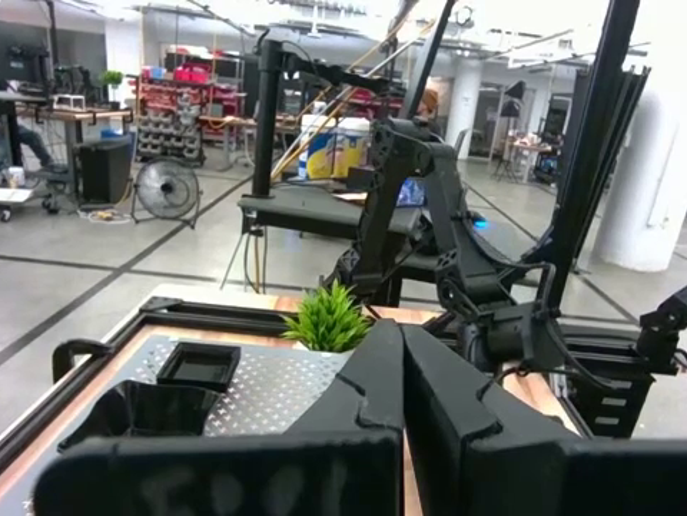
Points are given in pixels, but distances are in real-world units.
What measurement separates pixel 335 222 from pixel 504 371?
59.9 centimetres

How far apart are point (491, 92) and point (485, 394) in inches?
166.66

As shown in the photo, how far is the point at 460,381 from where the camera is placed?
0.07 metres

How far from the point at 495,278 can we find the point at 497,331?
0.06 metres

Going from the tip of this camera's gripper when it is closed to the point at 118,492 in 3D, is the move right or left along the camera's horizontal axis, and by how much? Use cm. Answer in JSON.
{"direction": "left", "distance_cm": 3.3}

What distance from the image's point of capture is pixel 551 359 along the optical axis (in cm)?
49.1

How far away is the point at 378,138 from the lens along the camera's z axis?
0.67 m

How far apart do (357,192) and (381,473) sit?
46.57 inches

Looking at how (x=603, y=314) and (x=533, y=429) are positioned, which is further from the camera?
(x=603, y=314)

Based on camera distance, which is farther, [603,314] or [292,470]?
[603,314]

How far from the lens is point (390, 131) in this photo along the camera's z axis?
0.64 metres

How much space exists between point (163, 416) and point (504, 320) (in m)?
0.37

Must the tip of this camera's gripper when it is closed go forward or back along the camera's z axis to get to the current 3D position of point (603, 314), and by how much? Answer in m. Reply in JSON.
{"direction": "forward", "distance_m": 2.381}

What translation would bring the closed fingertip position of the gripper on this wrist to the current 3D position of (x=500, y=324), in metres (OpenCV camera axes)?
(0.159, 0.054, 0.396)

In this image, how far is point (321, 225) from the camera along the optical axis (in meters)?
1.04

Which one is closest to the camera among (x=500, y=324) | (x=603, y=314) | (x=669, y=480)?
(x=669, y=480)

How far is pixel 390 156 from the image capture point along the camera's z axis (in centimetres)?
63.9

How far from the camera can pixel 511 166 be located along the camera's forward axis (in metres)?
3.78

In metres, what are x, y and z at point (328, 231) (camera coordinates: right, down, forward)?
(-0.033, -0.059, 1.042)

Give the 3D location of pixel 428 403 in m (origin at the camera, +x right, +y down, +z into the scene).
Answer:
(0.014, 0.024, 0.075)

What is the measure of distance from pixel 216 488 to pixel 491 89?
4.27 meters

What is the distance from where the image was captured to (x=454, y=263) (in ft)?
1.78

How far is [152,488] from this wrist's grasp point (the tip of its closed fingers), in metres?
0.08

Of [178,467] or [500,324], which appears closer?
[178,467]

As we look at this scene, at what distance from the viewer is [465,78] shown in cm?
381.2

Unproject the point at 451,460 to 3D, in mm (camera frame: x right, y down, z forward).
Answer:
(15, 29, 64)

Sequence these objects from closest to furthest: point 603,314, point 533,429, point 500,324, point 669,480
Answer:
1. point 669,480
2. point 533,429
3. point 500,324
4. point 603,314
